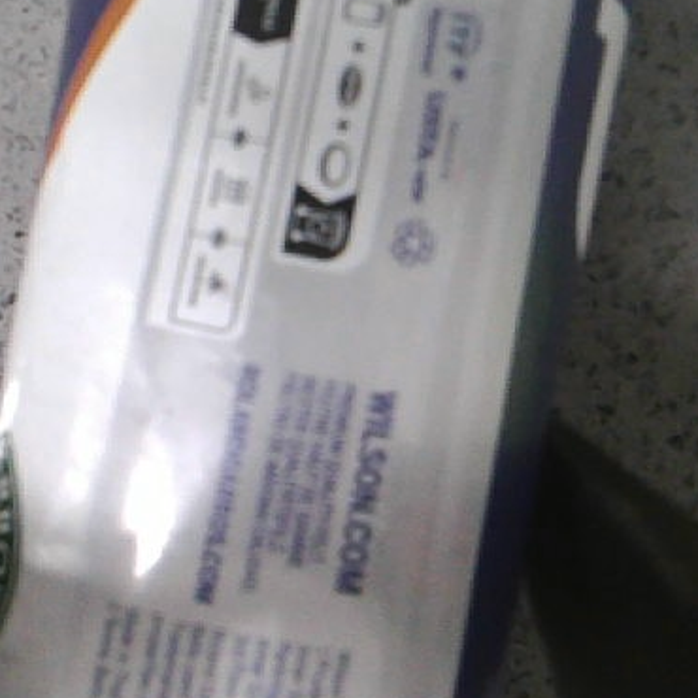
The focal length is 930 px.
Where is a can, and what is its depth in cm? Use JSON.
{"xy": [346, 27], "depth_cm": 9.3}
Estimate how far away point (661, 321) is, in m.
0.156
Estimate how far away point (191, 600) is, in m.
0.090
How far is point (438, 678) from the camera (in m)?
0.092
